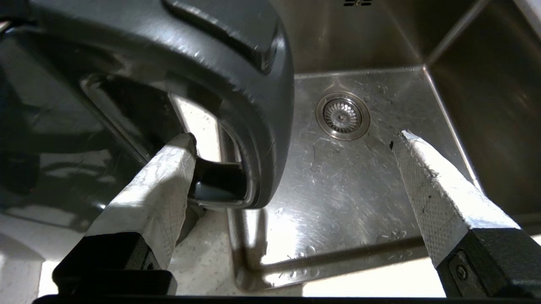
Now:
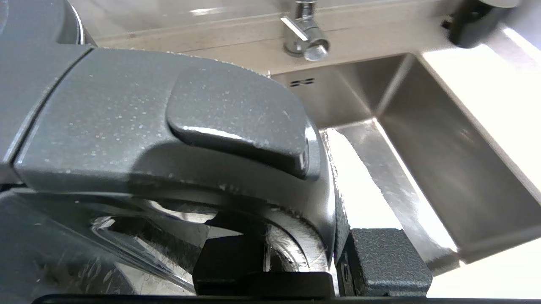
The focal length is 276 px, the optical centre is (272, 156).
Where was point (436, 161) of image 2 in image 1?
[495, 120]
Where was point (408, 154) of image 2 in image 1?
[458, 111]
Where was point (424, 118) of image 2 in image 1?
[493, 68]
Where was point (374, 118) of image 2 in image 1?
[424, 66]
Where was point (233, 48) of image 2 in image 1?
out of view
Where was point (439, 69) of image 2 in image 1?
[533, 4]
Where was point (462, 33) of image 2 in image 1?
out of view
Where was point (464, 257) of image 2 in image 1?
hidden
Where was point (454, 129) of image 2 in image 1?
[535, 82]
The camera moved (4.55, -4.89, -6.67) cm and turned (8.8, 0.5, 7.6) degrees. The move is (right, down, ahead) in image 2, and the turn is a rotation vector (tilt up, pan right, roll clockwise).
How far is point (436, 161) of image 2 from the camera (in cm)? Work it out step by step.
Same point in image 1: (495, 120)
Lens distortion: small
With the camera's turn undone = (495, 120) rotated by (-8.8, -0.5, -7.6) degrees = (484, 134)
Disparity in x = 484 − 436 = 48 px
Pixels from centre = 484 − 272 = 212 px
Depth = (focal length × move right − pixels from centre × move ahead) ÷ disparity = (276 × 4.55 − 212 × (-6.67)) ÷ 48 = (1255.8 − (-1414.04)) ÷ 48 = 2669.84 ÷ 48 = 55.6 cm
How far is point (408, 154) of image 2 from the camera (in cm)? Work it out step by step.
Same point in image 1: (458, 111)
Lens distortion: small
With the camera's turn undone = (458, 111) rotated by (-8.8, -0.5, -7.6) degrees = (446, 130)
Disparity in x = 446 − 408 = 38 px
Pixels from centre = 446 − 272 = 174 px
Depth = (focal length × move right − pixels from centre × move ahead) ÷ disparity = (276 × 4.55 − 174 × (-6.67)) ÷ 38 = (1255.8 − (-1160.58)) ÷ 38 = 2416.38 ÷ 38 = 63.6 cm
